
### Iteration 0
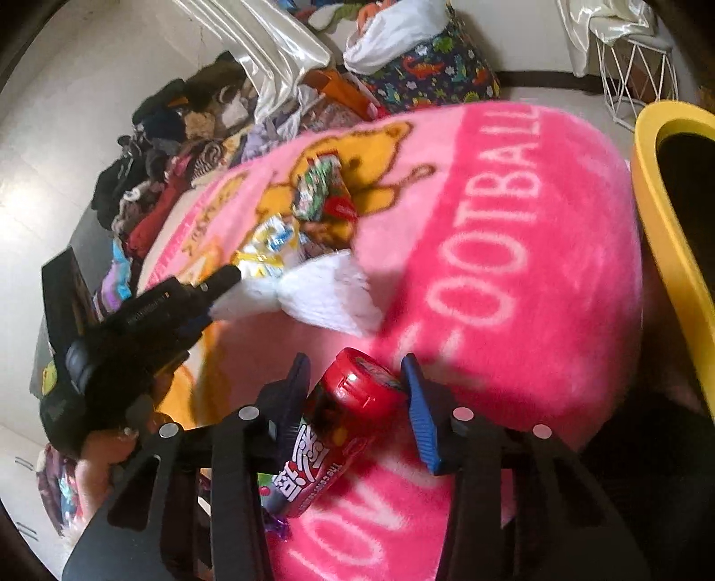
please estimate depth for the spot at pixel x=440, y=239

about 15.7 cm


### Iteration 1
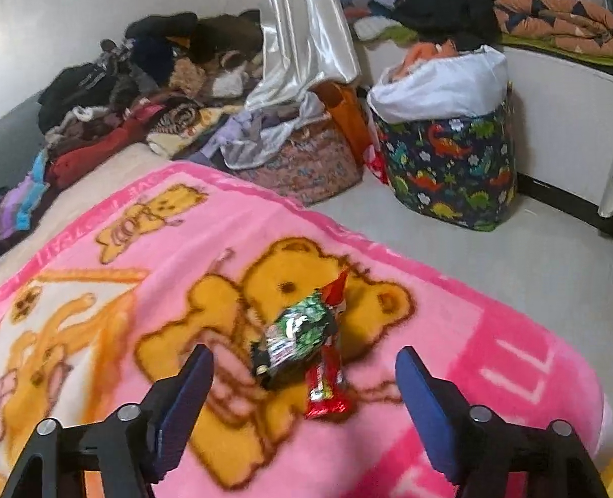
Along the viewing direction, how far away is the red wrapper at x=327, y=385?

about 18.4 cm

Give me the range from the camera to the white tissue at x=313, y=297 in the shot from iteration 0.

about 14.7 cm

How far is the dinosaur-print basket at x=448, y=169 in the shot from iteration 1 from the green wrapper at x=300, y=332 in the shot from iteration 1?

about 87.8 cm

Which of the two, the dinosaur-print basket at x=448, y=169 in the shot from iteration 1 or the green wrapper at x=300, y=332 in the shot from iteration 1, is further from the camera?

the dinosaur-print basket

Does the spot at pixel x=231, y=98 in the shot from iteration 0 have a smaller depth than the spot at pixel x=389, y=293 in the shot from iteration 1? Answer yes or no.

no

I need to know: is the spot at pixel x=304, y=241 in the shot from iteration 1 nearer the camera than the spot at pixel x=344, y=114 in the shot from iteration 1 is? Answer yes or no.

yes

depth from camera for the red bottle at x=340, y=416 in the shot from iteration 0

about 10.0 cm

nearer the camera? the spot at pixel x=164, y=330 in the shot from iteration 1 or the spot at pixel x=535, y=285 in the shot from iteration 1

the spot at pixel x=164, y=330 in the shot from iteration 1

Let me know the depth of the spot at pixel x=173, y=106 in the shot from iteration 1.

about 131.9 cm

